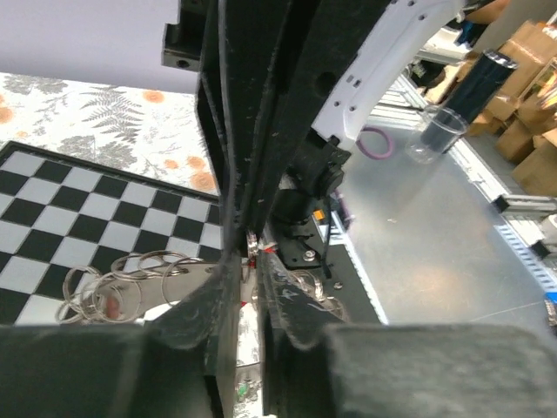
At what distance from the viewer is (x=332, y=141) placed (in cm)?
42.9

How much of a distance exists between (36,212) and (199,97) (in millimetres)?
328

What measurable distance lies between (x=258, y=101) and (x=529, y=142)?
3.382 meters

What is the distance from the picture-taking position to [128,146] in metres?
0.541

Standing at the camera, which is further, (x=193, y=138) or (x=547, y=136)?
(x=547, y=136)

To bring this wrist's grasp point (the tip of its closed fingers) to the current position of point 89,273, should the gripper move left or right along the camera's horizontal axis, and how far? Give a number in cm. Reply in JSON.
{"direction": "left", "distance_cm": 18.3}

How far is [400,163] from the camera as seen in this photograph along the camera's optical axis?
29.90 inches

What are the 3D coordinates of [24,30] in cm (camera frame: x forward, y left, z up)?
(55.5, 39.4, 27.8)

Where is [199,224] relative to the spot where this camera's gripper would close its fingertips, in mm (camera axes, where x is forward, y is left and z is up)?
(314, 88, 1)

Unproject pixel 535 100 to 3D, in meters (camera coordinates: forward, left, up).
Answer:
(2.991, -1.977, 0.835)

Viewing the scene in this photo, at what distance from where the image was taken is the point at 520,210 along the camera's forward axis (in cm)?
76.6

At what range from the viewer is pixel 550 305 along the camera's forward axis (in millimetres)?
606

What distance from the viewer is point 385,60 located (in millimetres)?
398

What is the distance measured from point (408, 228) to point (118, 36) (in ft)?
1.887

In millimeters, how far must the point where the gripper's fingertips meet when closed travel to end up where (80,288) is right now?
285

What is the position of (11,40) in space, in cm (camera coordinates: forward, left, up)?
(55.9, 41.9, 26.4)

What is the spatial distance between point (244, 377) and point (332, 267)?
197mm

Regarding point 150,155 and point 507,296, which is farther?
point 507,296

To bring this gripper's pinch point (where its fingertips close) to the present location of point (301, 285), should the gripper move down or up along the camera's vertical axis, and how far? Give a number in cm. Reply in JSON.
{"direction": "down", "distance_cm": 7.5}

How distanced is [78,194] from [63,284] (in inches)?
4.82

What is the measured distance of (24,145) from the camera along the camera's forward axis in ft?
1.494

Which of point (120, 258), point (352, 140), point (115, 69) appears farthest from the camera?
point (115, 69)

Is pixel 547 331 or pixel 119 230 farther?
pixel 547 331

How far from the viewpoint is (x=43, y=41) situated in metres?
0.575

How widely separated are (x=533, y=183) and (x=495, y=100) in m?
0.877

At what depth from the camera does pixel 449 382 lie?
0.101ft

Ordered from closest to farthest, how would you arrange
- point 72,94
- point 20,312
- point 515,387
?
point 515,387
point 20,312
point 72,94
